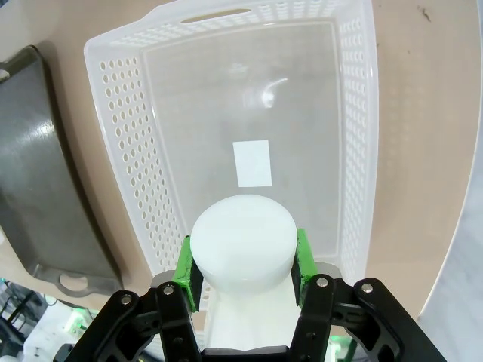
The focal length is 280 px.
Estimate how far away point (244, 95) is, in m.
0.251
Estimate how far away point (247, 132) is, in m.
0.267
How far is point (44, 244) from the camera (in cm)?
40.9
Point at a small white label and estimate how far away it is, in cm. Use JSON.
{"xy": [252, 154], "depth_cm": 27.7}
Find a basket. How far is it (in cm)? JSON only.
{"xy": [225, 98], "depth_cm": 25.5}
